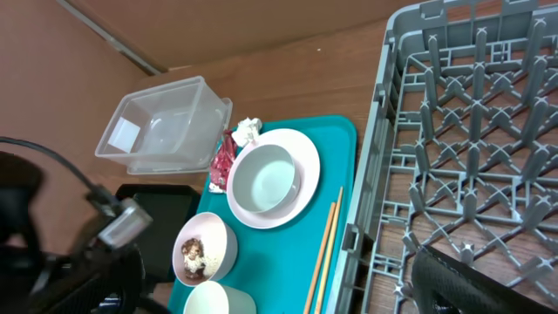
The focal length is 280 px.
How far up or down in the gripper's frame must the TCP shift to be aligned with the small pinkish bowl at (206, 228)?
Down 0.257 metres
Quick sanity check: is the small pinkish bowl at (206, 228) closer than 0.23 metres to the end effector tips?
No
